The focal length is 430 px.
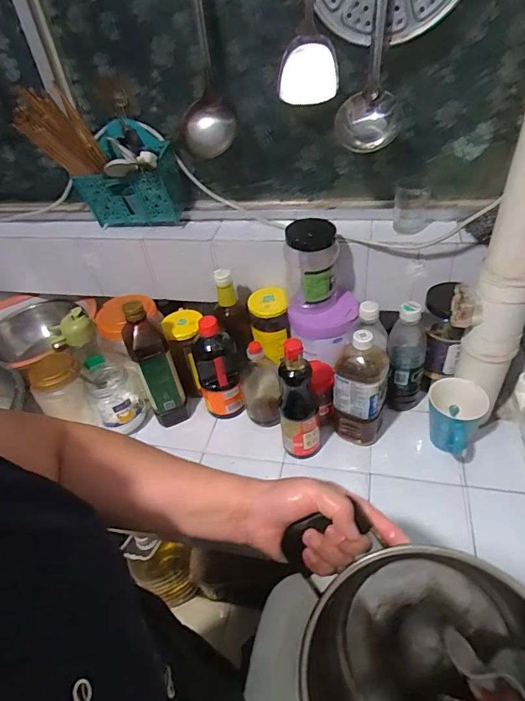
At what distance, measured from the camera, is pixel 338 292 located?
0.809m

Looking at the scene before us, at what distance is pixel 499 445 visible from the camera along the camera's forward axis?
0.739m

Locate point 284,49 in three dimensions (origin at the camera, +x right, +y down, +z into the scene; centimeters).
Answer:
(3.3, -45.5, 64.7)

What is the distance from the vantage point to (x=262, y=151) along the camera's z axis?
77.2 cm

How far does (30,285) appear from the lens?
3.329 feet

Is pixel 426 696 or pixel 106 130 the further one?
pixel 106 130

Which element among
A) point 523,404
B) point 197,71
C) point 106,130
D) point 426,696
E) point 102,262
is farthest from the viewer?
point 102,262

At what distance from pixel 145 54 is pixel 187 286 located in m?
0.425

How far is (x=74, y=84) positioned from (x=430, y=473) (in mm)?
928

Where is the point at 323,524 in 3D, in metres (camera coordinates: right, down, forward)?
(0.053, 0.152, 0.374)

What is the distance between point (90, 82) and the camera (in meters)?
0.776

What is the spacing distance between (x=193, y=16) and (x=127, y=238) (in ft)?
1.293

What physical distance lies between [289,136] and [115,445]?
59.9 centimetres

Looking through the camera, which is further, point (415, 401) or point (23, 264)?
point (23, 264)

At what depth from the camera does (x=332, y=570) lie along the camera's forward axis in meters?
0.364

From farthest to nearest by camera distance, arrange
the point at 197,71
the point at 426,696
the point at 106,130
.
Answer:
the point at 106,130 → the point at 197,71 → the point at 426,696

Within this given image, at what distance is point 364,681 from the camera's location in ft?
1.451

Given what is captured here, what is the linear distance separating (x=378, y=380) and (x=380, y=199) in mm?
363

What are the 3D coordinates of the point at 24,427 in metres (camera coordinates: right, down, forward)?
(-0.207, 0.067, 0.371)

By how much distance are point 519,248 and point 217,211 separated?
0.545 m

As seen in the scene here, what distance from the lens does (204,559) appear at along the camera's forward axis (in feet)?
3.371

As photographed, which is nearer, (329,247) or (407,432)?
(329,247)

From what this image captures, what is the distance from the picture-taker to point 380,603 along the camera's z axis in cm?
45.1
